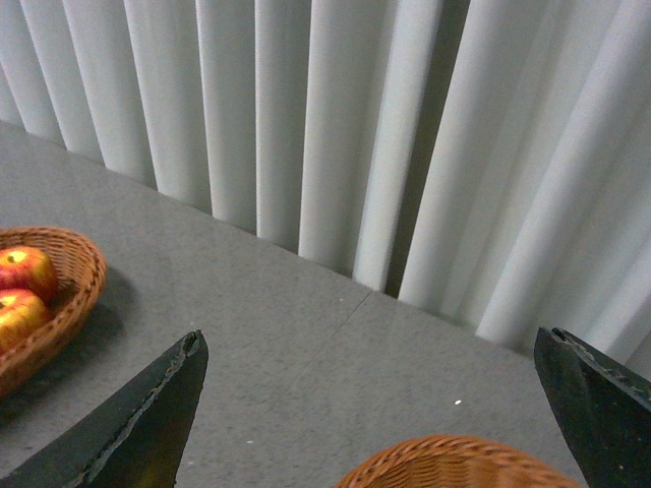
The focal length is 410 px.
[request] Does the point at (133, 109) appear deeper in the image than the point at (192, 258)? Format: JSON
[reply] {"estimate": true}
[request] How far does the camera sit from the point at (466, 465)? Report lengths in cm. Format: JSON
[reply] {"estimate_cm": 33.1}
[request] What's the depth to the point at (119, 253)? Report lengths in cm. Format: JSON
[reply] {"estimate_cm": 60.8}
[request] Find the depth of the point at (598, 327). Report lengths in cm. Format: JSON
[reply] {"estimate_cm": 46.3}
[request] Depth to the point at (492, 326), please. Report lengths in cm. Format: JSON
[reply] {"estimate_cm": 52.4}
[request] Depth estimate for the point at (14, 88), please. Report lengths in cm. Format: JSON
[reply] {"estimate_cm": 84.6}
[request] How far does the point at (466, 465) sit from the point at (14, 88)? Report lengths in cm. Format: JSON
[reply] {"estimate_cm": 106.2}
